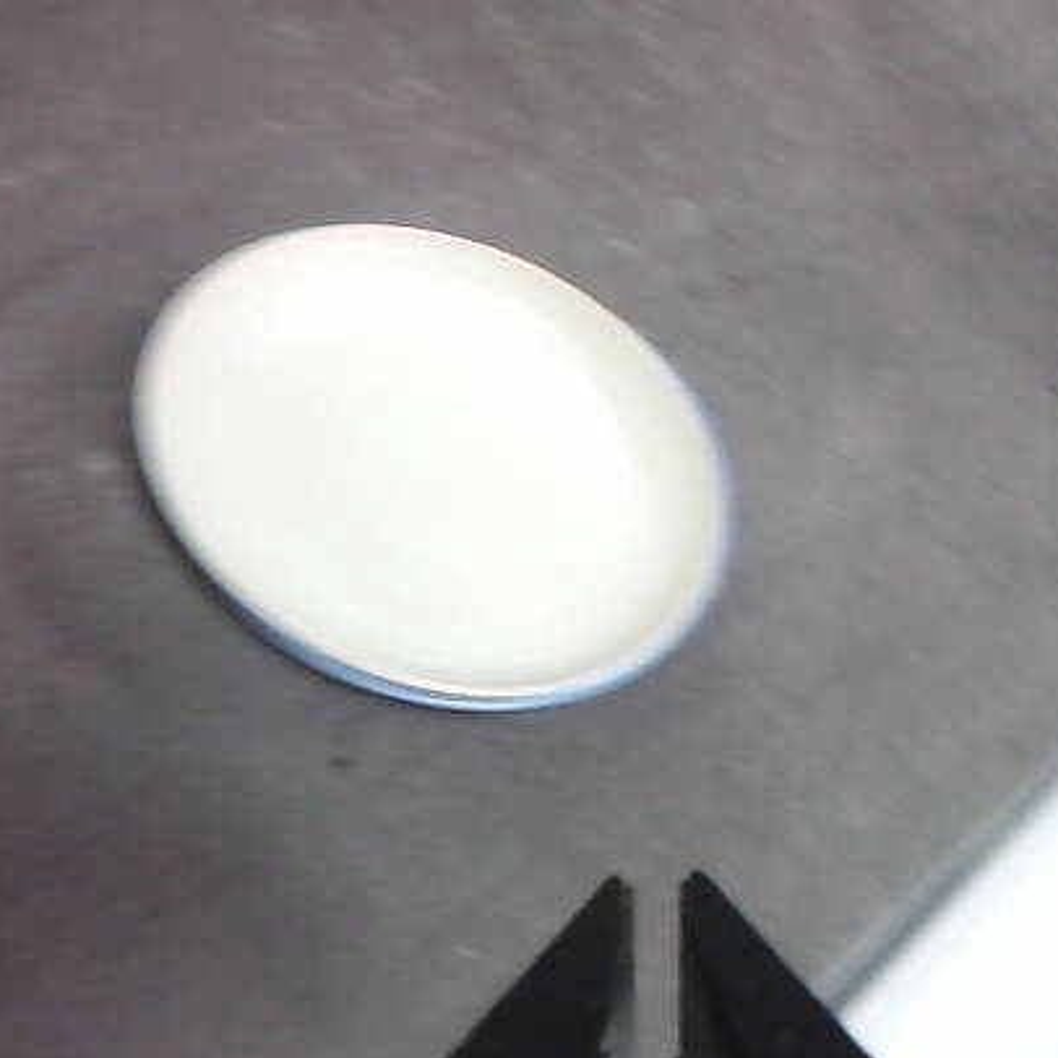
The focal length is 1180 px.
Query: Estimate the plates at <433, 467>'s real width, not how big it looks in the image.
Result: about 22.1 centimetres
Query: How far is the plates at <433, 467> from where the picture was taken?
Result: about 44.4 centimetres
